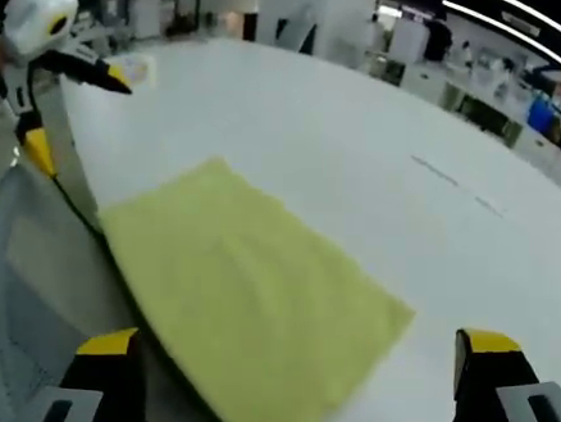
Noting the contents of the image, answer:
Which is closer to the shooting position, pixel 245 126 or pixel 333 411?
pixel 333 411

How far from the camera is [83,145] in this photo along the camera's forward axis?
46.1 centimetres

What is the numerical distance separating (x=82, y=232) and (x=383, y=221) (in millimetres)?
432

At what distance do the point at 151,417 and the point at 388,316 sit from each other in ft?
0.85

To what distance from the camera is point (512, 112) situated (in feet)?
5.13

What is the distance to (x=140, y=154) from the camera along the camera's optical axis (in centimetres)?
44.7

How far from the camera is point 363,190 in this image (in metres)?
0.43

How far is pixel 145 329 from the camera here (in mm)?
227

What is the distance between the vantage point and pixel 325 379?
20.6 centimetres

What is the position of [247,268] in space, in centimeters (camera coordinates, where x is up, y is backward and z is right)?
(-6.3, -29.2, -3.6)

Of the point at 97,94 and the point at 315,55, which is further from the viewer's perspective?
the point at 315,55

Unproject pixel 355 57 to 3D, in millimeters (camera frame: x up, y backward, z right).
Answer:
(1870, -2826, 876)

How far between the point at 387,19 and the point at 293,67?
523.0 cm

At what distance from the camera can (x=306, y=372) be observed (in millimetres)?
210

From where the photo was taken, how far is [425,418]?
0.575ft

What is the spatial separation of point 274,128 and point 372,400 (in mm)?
519

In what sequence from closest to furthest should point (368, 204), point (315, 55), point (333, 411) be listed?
point (333, 411) < point (368, 204) < point (315, 55)

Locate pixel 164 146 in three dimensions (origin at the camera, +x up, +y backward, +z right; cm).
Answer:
(12.0, -47.1, -21.9)

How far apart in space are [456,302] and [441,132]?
0.64 m

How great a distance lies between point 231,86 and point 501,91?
2248 mm

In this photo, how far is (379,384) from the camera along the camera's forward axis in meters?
0.21

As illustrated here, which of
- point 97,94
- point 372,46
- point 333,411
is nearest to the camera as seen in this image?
point 333,411

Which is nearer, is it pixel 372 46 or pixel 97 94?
pixel 97 94
